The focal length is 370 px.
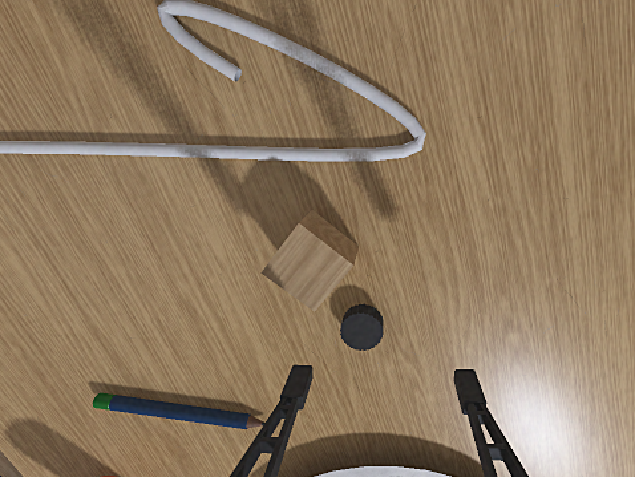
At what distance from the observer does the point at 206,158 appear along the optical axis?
0.223 m

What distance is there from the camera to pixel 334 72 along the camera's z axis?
192 mm

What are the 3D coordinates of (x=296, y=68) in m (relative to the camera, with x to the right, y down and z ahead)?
(-0.007, -0.084, 0.201)

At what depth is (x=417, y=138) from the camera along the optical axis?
0.627 ft

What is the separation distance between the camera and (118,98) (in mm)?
224

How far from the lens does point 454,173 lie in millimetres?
197

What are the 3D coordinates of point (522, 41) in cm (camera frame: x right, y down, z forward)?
(10.1, -9.5, 17.6)

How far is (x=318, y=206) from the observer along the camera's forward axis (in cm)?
21.7

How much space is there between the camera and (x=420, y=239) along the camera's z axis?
21.0 centimetres

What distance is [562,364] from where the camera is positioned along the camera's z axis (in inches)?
8.34
